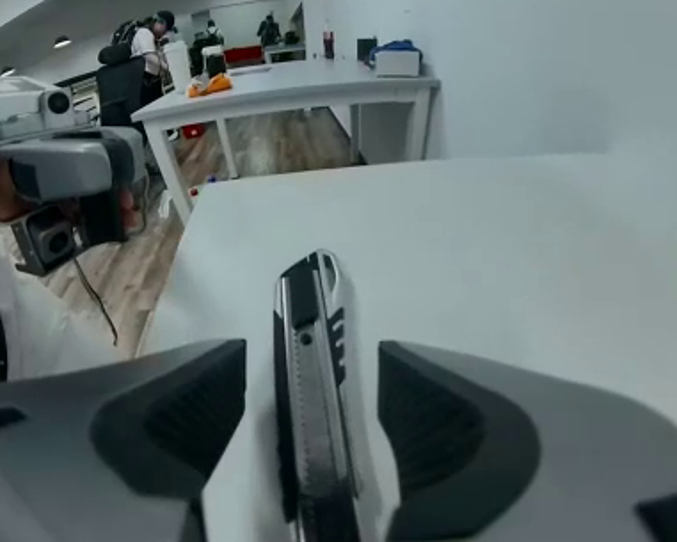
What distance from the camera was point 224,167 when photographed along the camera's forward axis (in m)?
1.942

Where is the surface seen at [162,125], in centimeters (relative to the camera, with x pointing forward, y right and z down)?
(65.6, -56.2, -44.9)

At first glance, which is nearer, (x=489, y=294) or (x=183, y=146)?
(x=489, y=294)

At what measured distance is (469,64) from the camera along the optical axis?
0.575 metres

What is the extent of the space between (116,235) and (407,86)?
90.5cm

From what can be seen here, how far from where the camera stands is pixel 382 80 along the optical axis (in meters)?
0.707

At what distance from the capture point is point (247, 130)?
8.071 feet

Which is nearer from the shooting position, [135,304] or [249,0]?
[135,304]

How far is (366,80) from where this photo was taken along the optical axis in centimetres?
70.3

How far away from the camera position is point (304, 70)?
930mm

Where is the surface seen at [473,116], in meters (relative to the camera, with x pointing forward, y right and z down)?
(0.642, 0.395, -0.411)

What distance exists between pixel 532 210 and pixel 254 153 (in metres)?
2.220

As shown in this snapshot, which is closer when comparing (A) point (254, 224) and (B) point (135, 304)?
(A) point (254, 224)

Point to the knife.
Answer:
(315,450)

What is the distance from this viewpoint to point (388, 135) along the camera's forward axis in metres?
1.195

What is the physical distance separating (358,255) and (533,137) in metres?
0.566

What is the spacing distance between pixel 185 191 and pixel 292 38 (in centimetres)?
527.8

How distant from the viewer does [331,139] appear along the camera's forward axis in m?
2.198
